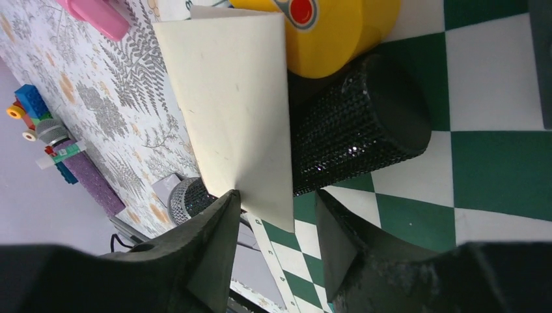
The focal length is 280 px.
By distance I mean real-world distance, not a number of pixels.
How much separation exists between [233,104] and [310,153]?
1.48 inches

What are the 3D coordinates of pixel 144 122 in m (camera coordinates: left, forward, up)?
(0.144, 0.302, 0.040)

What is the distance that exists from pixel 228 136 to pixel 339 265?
74 millimetres

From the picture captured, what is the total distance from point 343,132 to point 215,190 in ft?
0.330

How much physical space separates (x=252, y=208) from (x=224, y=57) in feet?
0.265

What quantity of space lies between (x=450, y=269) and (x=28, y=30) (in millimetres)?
565

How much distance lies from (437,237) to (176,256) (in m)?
0.127

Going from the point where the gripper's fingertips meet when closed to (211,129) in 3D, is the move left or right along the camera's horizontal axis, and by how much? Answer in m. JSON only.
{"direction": "left", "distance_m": 0.031}

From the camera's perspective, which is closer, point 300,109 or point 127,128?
point 300,109

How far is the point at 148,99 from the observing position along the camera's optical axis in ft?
0.877

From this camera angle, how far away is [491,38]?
87mm

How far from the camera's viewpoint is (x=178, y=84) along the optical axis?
0.134 m

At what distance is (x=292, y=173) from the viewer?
0.405ft

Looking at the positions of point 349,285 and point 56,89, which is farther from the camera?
point 56,89

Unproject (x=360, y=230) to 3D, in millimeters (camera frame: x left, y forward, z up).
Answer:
(-26, 88, -22)

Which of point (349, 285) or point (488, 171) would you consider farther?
point (488, 171)

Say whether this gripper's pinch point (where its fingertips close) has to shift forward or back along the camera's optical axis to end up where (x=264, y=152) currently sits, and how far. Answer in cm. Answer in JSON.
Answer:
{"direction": "back", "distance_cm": 2.9}

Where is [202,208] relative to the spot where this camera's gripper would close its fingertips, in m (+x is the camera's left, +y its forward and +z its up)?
(0.056, 0.062, -0.019)

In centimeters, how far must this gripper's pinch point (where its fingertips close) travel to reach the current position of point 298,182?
2.5

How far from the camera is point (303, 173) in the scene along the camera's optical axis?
4.79 inches

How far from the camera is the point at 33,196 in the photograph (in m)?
0.777

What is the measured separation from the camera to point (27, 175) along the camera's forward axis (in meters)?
0.766

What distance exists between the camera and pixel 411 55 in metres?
0.104

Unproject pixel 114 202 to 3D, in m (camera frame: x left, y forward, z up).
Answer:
(0.357, 0.607, -0.093)

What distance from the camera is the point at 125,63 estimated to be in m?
0.260

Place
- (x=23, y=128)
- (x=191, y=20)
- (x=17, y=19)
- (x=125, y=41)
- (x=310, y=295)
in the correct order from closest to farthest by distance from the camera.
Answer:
(x=191, y=20), (x=125, y=41), (x=310, y=295), (x=17, y=19), (x=23, y=128)

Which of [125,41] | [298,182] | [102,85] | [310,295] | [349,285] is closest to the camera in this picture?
[349,285]
